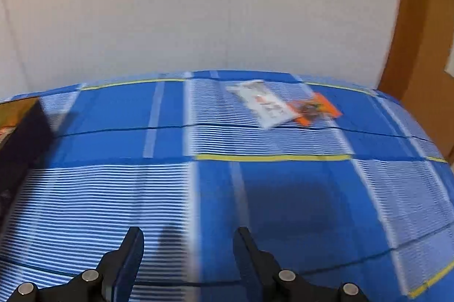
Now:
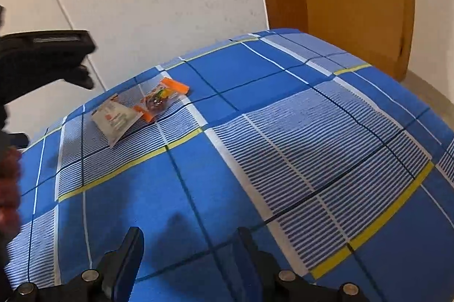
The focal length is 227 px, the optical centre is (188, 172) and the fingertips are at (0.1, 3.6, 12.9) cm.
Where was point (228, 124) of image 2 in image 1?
[367, 162]
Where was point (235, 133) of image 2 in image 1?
[373, 173]
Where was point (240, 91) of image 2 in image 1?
[371, 138]
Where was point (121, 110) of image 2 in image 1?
[274, 100]
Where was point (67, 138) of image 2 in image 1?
[198, 95]
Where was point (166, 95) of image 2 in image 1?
[322, 110]
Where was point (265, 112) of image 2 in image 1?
[389, 166]
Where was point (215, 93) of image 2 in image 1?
[354, 129]
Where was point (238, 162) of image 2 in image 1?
[377, 197]
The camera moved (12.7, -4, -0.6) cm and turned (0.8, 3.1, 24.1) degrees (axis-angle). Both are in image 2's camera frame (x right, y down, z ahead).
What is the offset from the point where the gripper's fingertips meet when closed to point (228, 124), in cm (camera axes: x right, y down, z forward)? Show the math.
In image 1: (367, 162)
Lens distortion: too large to triangulate
Estimated depth ≈ 20.6 cm
Right of the camera = (x − centre x) × depth ÷ focal length = (228 − 188) × 20.6 ÷ 227 = 3.6 cm
Down from the camera = (y − centre y) × depth ÷ focal length = (124 − 172) × 20.6 ÷ 227 = -4.4 cm
From the fingertips = (right, down, depth) − fingertips = (3.6, -4.4, 20.6) − (0.1, 3.6, 12.9) = (3.5, -8.0, 7.7) cm
Is that point where the fingertips would close? no
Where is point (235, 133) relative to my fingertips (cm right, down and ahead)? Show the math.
In image 1: (373, 173)
Lens distortion: too large to triangulate
Estimated depth ≈ 19.6 cm
Right of the camera = (x − centre x) × depth ÷ focal length = (235 − 188) × 19.6 ÷ 227 = 4.1 cm
Down from the camera = (y − centre y) × depth ÷ focal length = (133 − 172) × 19.6 ÷ 227 = -3.4 cm
From the fingertips = (right, down, depth) − fingertips = (4.1, -3.4, 19.6) − (0.1, 3.6, 12.9) = (4.0, -7.0, 6.7) cm
Is that point where the fingertips would close? no
